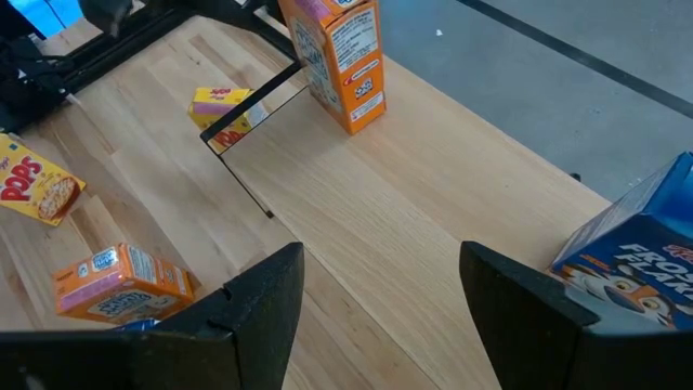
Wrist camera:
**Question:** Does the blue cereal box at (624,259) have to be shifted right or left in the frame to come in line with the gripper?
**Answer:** left

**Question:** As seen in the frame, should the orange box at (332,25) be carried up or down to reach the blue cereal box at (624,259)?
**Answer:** down

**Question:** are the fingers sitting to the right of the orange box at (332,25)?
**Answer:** Yep.

